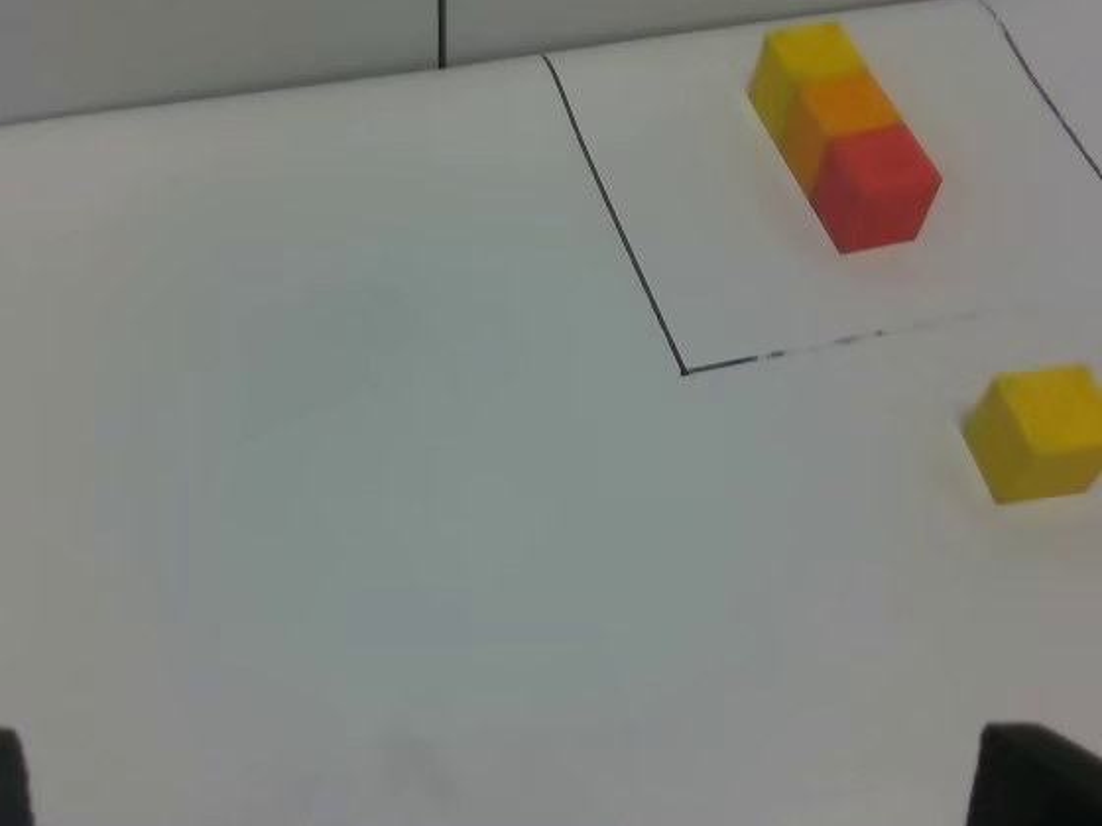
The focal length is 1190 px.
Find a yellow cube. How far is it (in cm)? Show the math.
Pixel: (1034, 431)
Endpoints: (1028, 373), (1042, 496)
Size in the image = √((1042 - 1028)² + (496 - 373)²) = 124 px
Physical size ≈ 5.1 cm
Distance from the camera = focal length · physical size / size in the image = 1190 · 5.1 / 124 = 48.9 cm
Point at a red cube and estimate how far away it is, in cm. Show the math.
Pixel: (876, 185)
Endpoints: (811, 202), (938, 174)
Size in the image = √((938 - 811)² + (202 - 174)²) = 130 px
Physical size ≈ 6.0 cm
Distance from the camera = focal length · physical size / size in the image = 1190 · 6.0 / 130 = 54.9 cm
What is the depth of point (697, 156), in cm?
61.8
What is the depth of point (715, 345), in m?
0.55
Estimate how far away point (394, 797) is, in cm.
42.4
